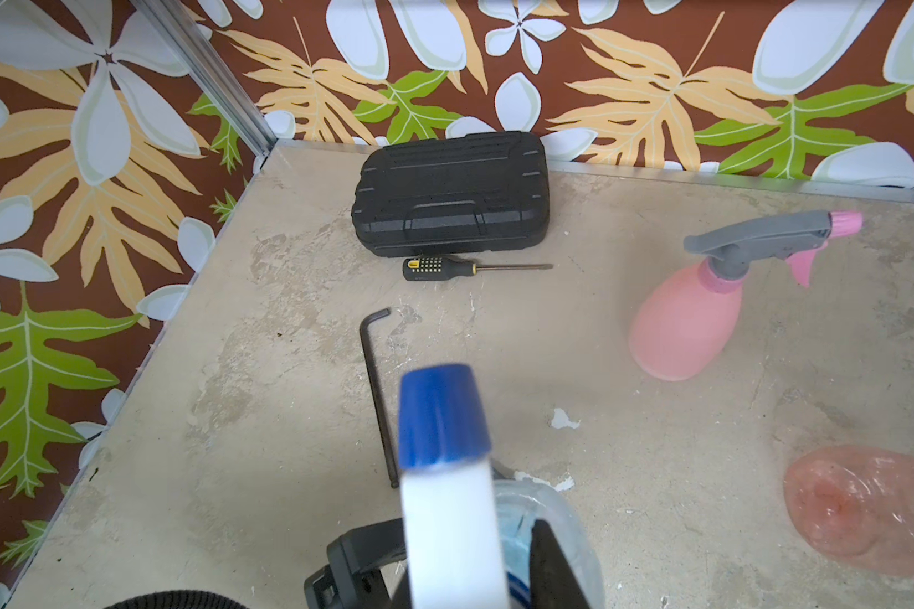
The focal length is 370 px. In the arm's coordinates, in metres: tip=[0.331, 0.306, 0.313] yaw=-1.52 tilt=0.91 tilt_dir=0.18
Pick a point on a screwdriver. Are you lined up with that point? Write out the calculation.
Screwdriver: at (428, 268)
Spot straight below the gripper: (533, 527)
Gap right in the image ≈ -0.119 m
Gap up in the image ≈ 0.273 m
Image right, in the arm's axes = (cos(yaw), sin(yaw)) = (cos(-1.52), sin(-1.52)) = (0.051, -0.999)
Image up, in the arm's axes = (-sin(yaw), cos(yaw)) = (0.999, 0.051)
Move = gap right × image right + gap up × image up = -0.119 × (0.051, -0.999) + 0.273 × (0.999, 0.051) = (0.267, 0.133) m
Target = tip + move = (0.331, 0.306) + (0.267, 0.133) = (0.598, 0.439) m
Length of the move = √(0.267² + 0.133²) = 0.298 m
Lined up (within 0.02 m)? 0.298 ≥ 0.02, so no
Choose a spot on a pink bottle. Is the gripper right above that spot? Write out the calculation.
Pink bottle: at (908, 515)
Spot straight below the gripper: (533, 527)
Gap right in the image ≈ 0.311 m
Gap up in the image ≈ 0.012 m
Image right, in the arm's axes = (cos(yaw), sin(yaw)) = (cos(-1.52), sin(-1.52)) = (0.051, -0.999)
Image up, in the arm's axes = (-sin(yaw), cos(yaw)) = (0.999, 0.051)
Move = gap right × image right + gap up × image up = 0.311 × (0.051, -0.999) + 0.012 × (0.999, 0.051) = (0.028, -0.310) m
Target = tip + move = (0.331, 0.306) + (0.028, -0.310) = (0.359, -0.004) m
Length of the move = √(0.028² + (-0.310)²) = 0.311 m
Lined up (within 0.02 m)? 0.311 ≥ 0.02, so no
